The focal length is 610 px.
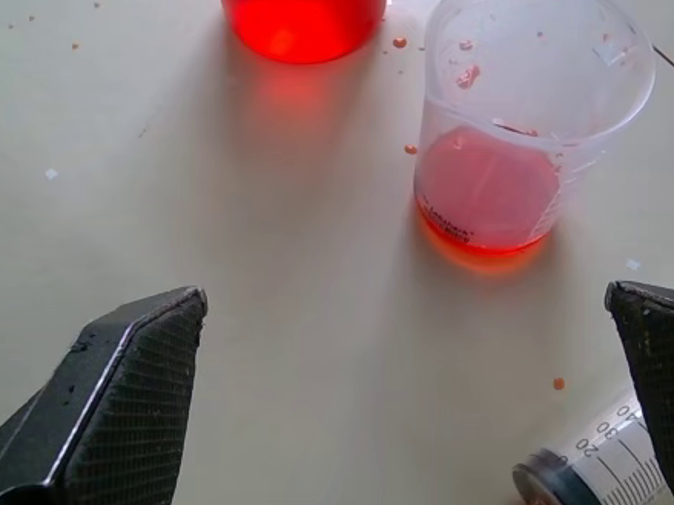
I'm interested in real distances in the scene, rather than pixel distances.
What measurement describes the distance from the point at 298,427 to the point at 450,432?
0.061 m

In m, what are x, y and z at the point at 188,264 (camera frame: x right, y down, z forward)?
(-0.067, 0.005, 0.275)

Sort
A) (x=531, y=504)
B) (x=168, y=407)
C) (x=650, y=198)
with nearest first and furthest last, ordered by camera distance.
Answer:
(x=168, y=407), (x=531, y=504), (x=650, y=198)

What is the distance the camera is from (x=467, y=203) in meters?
0.240

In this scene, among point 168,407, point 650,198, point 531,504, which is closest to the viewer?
point 168,407

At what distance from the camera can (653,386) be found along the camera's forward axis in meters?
0.087

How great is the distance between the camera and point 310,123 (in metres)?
0.309

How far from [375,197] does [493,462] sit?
0.129 m

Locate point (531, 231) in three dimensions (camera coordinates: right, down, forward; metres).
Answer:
(0.082, -0.009, 0.252)

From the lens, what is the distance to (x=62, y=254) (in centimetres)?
28.0

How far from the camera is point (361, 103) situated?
12.33 inches

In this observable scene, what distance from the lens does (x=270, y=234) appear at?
281 millimetres

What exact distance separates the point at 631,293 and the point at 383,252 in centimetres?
18.3

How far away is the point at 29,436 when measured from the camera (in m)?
0.062

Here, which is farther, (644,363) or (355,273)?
(355,273)

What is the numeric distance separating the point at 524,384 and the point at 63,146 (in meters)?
0.245

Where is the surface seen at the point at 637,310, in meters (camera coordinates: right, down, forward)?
(0.046, 0.009, 0.091)

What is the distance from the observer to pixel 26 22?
1.130 ft

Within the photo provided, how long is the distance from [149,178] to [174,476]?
0.763 ft

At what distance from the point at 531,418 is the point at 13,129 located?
0.928 ft

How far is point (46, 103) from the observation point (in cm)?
31.9

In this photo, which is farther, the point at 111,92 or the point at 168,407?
the point at 111,92

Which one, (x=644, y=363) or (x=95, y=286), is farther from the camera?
(x=95, y=286)
